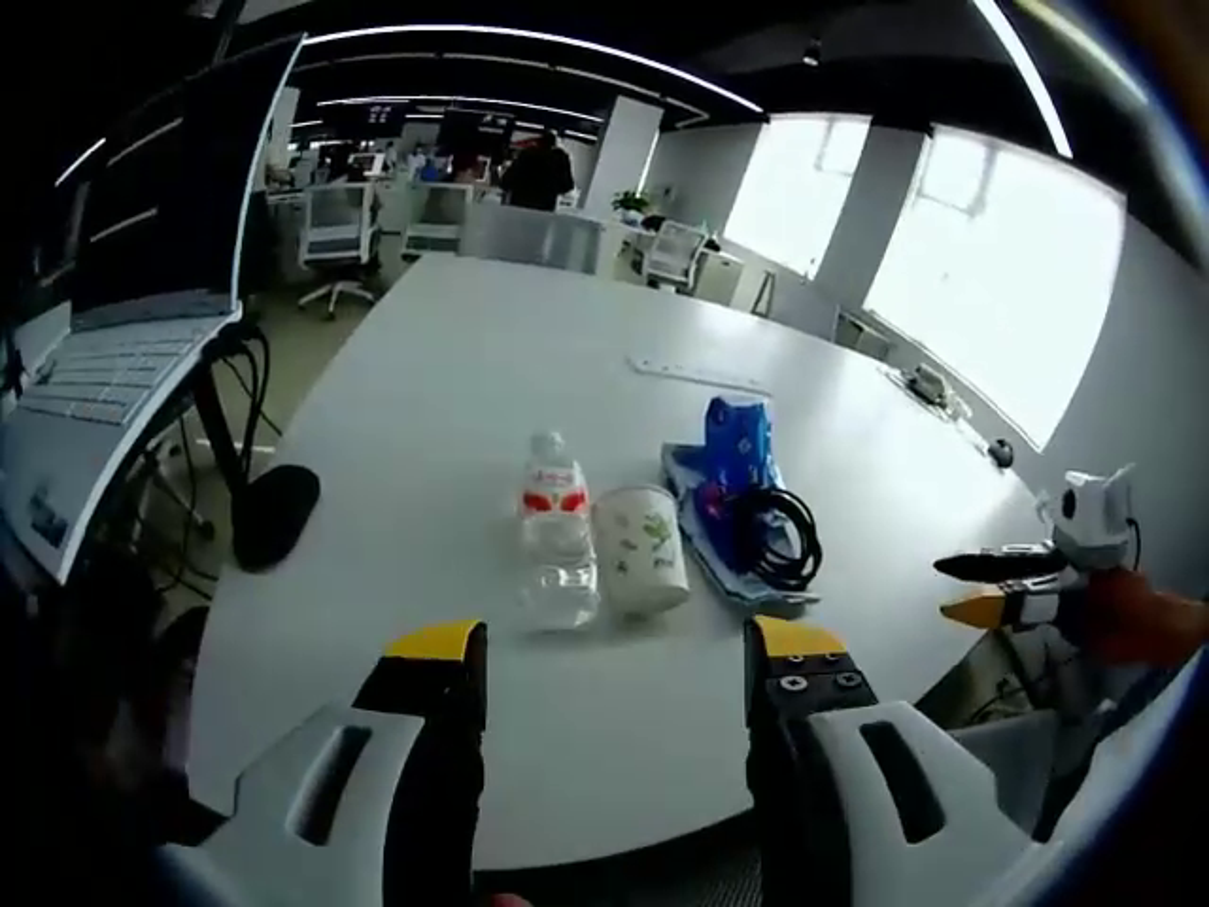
What's the actual width across the paper cup? Measure in inches. Roughly is fine. Spell it out. two inches
depth from camera for the paper cup
Measure in inches. Roughly is fine. Spell it out. ten inches
how long the paper cup is? Measure in inches. Roughly is fine. Spell it out. four inches
